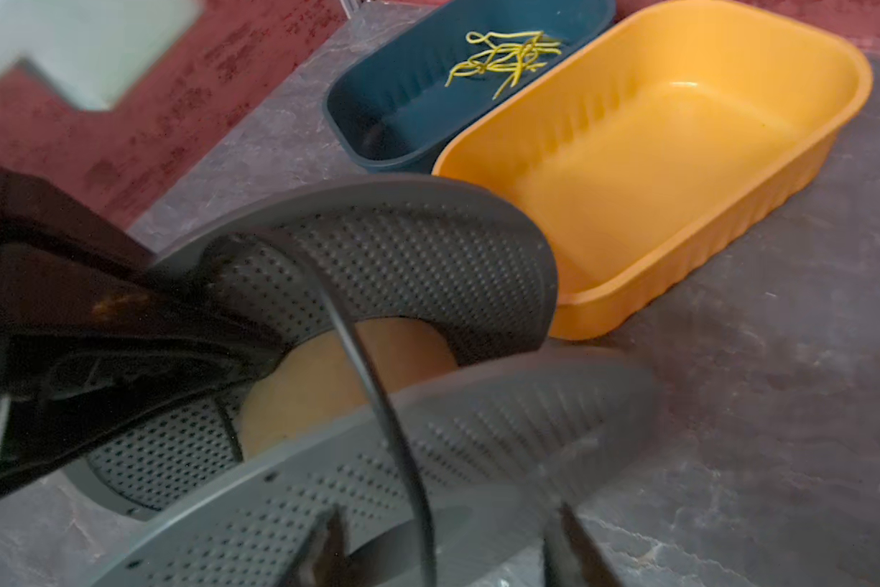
**What's the sideways direction that gets the gripper clear of the orange tray at x=668, y=135?**
left

**Is the gripper located left or right of the blue tray at x=395, y=114 in the camera view?**
right

**Where the orange tray at x=668, y=135 is the reference, is the grey perforated-flange spool at x=424, y=248 right or left of it in the photo?**
left

**to bring the grey perforated-flange spool at x=424, y=248 to the blue tray at x=395, y=114, closer to camera or farther from camera?**
farther

**Seen from the camera, does the orange tray at x=668, y=135 have to move closer or farther to get over to the grey perforated-flange spool at x=424, y=248?**
closer

**Which way does the grey perforated-flange spool at x=424, y=248 have to go in the picture to reach the orange tray at x=668, y=135? Up or down?**
up

**If the robot picked up the grey perforated-flange spool at x=424, y=248, which way would it have to carry it in the image to reach the blue tray at x=395, y=114, down or up?**
up

